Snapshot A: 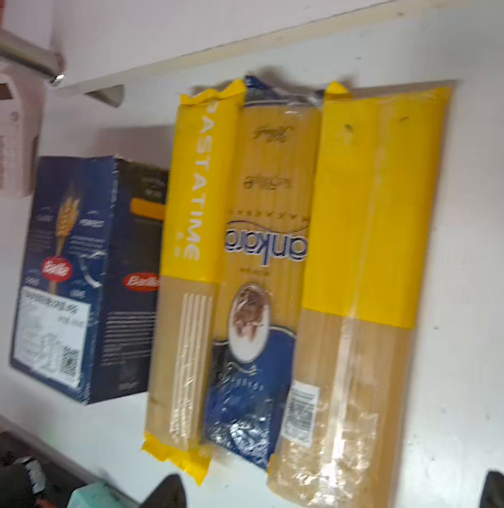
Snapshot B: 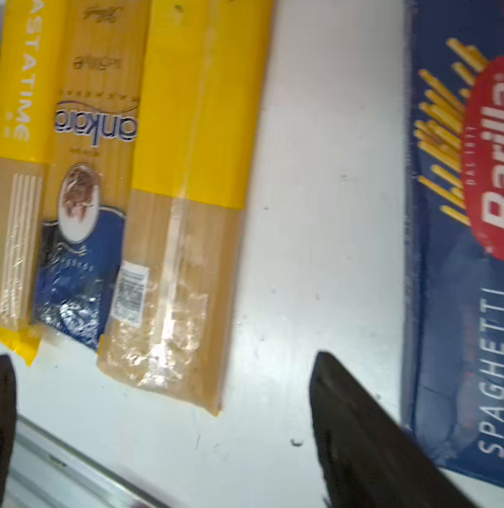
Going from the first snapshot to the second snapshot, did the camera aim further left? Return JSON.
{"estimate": "no"}
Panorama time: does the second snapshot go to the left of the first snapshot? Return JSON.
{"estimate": "no"}
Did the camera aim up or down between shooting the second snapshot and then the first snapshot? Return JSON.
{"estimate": "up"}
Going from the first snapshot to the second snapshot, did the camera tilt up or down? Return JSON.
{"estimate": "down"}
